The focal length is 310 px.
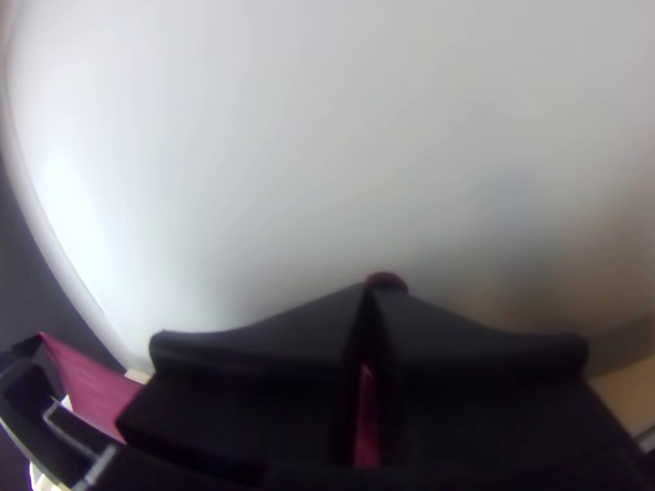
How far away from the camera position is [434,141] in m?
0.28

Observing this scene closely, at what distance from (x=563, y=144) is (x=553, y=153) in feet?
0.05

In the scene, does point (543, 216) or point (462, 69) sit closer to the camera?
point (462, 69)

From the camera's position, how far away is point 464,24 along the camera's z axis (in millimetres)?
208

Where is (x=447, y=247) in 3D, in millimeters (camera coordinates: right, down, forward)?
(138, 4, 346)

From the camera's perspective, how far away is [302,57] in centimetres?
27.2

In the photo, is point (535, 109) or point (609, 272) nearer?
point (535, 109)

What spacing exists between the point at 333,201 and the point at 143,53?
1.130 ft

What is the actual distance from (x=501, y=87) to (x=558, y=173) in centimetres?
11.2

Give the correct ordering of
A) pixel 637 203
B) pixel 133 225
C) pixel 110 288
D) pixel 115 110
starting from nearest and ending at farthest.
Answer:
pixel 637 203 → pixel 115 110 → pixel 133 225 → pixel 110 288

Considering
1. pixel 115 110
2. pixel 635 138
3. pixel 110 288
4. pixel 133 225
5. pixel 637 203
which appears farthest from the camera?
pixel 110 288

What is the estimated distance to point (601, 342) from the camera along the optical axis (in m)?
0.35

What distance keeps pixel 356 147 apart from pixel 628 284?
0.43m

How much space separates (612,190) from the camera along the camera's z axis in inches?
9.38

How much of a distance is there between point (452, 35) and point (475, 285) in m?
0.29

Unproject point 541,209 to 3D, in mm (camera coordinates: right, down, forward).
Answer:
(233, -34, 282)

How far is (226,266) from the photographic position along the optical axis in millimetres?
482

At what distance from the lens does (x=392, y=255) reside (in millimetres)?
374

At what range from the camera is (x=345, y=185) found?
34.0cm

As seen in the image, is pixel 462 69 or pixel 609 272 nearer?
pixel 462 69

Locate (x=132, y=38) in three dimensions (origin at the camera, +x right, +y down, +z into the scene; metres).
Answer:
(-0.299, -0.279, 0.311)

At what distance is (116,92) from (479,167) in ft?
1.74

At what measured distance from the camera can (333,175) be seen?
1.105 feet
